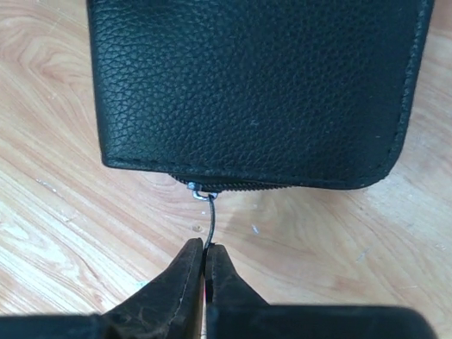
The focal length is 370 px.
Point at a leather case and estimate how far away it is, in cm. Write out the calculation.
Position in the image: (254, 90)
Edges: (95, 96), (412, 96)
Apparent size = 412 − 95 = 317 px
Physical size ≈ 10.0 cm
Depth = focal length × physical size ÷ apparent size = 370 × 10.0 ÷ 317 = 11.7 cm
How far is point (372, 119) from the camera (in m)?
0.110
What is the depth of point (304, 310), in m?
0.034
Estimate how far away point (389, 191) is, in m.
0.144
